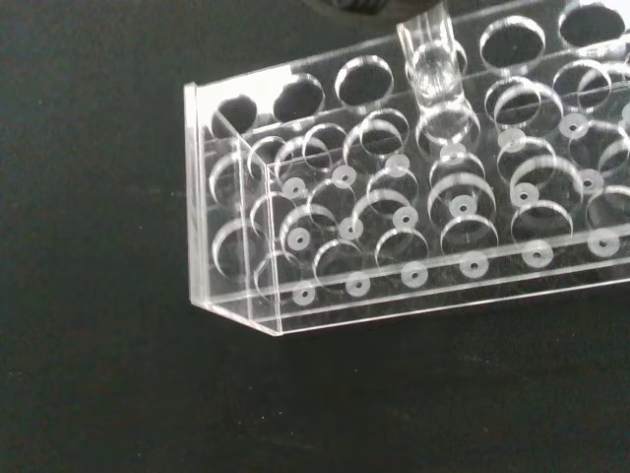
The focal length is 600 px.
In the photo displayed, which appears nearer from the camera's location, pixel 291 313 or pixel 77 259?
pixel 291 313

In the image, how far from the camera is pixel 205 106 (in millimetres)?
218

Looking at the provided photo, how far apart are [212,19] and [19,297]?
0.562 feet

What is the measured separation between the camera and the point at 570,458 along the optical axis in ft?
0.698

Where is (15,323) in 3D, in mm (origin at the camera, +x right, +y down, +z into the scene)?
(-147, 42, 295)

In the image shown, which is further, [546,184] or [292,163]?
[292,163]

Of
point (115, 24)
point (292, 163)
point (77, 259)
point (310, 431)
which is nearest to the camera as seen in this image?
point (310, 431)

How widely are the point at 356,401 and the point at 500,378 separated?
5.6 centimetres

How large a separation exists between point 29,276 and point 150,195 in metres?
0.073

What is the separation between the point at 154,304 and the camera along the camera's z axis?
0.277 metres

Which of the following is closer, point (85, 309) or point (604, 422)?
point (604, 422)

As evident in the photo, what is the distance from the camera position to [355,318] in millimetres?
248

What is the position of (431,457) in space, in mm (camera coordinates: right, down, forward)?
(42, 82, 225)

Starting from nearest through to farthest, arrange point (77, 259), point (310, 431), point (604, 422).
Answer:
1. point (604, 422)
2. point (310, 431)
3. point (77, 259)

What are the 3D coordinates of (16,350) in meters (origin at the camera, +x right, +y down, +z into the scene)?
(-0.144, 0.054, 0.291)

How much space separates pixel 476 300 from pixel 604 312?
45 mm

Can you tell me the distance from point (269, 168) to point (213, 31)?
3.73 inches

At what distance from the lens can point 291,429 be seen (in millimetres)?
243

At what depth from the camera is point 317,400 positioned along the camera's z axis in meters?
0.243

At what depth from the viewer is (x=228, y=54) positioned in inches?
12.04

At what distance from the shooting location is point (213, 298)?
0.648 feet

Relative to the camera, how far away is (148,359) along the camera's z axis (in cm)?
27.0

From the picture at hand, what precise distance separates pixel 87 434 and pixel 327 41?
0.211m
